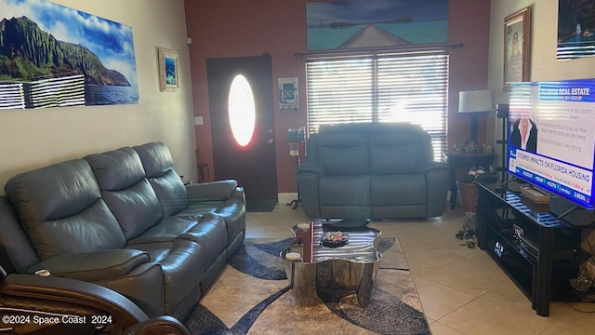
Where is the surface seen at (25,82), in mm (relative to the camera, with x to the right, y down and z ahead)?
(-1829, -572, 3004)

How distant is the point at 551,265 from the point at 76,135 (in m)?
3.52

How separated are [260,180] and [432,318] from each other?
12.2 ft

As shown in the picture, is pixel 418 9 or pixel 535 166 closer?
pixel 535 166

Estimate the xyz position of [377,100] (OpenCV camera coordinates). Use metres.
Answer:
(1.05, -0.87, 5.83)

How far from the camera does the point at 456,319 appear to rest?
2768mm

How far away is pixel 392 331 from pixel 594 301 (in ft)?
4.62

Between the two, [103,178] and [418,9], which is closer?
[103,178]

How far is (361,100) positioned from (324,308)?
3490 mm

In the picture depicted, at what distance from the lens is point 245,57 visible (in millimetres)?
5926

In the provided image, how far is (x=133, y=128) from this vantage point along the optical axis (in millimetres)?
4398

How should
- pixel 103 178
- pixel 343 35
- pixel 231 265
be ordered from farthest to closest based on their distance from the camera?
pixel 343 35 → pixel 231 265 → pixel 103 178

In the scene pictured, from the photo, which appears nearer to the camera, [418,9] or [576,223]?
[576,223]

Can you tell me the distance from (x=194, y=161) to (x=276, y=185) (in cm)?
117

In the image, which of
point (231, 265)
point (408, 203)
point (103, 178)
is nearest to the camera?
point (103, 178)

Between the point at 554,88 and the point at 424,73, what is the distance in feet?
8.97

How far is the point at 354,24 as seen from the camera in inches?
223

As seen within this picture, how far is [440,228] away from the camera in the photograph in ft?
15.1

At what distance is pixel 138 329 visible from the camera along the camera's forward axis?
1750mm

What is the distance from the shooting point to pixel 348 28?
568 centimetres

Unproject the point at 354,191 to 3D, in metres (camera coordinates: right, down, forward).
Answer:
(0.62, 0.26, 4.82)

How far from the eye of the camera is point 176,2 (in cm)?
564

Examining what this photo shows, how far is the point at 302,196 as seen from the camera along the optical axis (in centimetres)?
495
